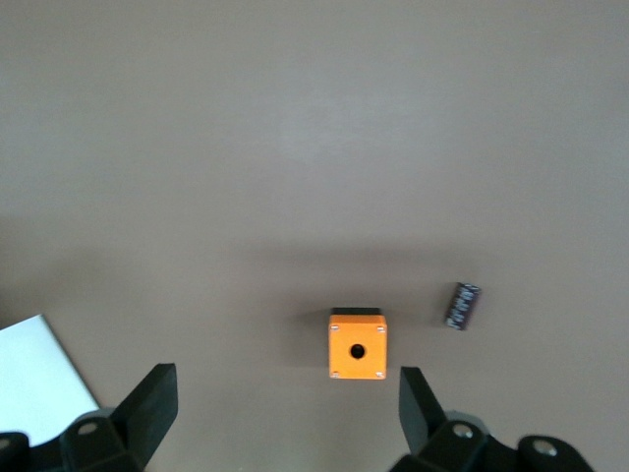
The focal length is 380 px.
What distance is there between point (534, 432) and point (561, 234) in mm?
300

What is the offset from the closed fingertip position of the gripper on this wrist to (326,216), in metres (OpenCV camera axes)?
(0.024, -0.089, 0.369)

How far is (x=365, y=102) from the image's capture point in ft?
1.653

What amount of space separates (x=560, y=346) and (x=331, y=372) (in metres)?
0.332

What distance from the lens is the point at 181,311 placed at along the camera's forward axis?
1.878ft

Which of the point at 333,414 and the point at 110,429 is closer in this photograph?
the point at 110,429

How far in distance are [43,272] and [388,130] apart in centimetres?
55.7

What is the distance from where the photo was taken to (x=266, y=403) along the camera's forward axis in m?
0.588

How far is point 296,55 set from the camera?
0.500 meters

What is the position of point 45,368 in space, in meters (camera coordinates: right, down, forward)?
(-0.410, 0.198, 0.570)

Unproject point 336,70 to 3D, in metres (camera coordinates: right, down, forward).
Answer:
(0.026, -0.220, 0.500)

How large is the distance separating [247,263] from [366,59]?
1.055 ft

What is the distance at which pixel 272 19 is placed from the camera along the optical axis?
0.495m

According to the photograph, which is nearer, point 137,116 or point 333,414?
point 137,116

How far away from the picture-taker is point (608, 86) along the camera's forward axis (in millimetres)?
479

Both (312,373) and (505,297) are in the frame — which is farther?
(312,373)

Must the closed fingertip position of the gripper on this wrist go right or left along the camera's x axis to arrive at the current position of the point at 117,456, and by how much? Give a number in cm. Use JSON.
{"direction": "left", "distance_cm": 3.6}

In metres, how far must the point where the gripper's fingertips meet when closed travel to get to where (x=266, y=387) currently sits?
0.458

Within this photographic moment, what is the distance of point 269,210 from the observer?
53.7 cm

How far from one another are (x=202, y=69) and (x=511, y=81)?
0.407 metres

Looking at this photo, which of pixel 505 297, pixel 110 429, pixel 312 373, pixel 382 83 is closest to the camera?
pixel 110 429

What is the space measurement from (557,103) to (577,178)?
0.102 metres

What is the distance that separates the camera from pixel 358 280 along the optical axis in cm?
54.5

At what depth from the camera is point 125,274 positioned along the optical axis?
569 mm

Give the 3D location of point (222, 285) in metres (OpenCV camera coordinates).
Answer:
(-0.139, 0.071, 0.561)

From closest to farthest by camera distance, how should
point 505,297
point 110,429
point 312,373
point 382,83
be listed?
point 110,429, point 382,83, point 505,297, point 312,373

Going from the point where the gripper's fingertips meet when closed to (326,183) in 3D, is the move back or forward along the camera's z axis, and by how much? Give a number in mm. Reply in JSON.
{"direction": "forward", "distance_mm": 361}
